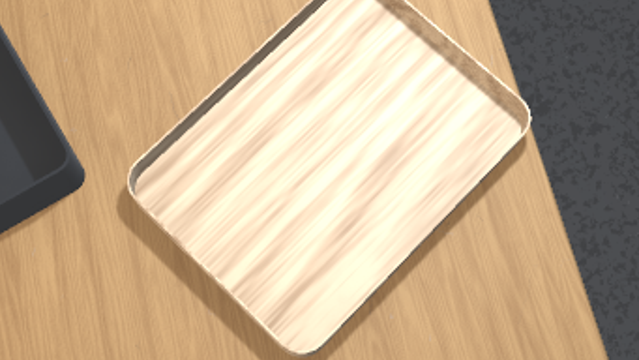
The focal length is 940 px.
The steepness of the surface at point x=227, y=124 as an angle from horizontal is 0 deg.
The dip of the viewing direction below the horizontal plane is 73 deg.
